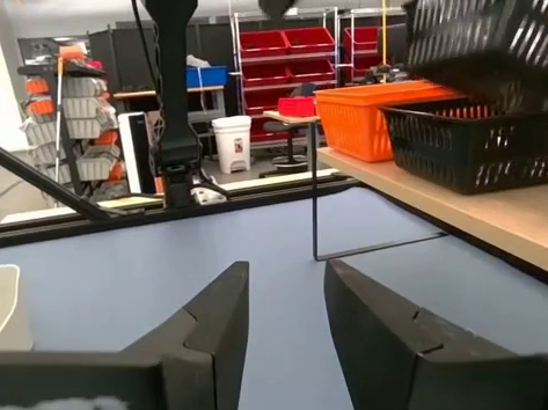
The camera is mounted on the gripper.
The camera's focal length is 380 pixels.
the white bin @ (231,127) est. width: 0.31 meters
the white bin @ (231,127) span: 0.49 meters
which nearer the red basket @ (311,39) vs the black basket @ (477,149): the black basket
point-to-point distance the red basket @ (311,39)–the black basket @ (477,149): 3.82 meters
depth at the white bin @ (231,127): 3.54 meters
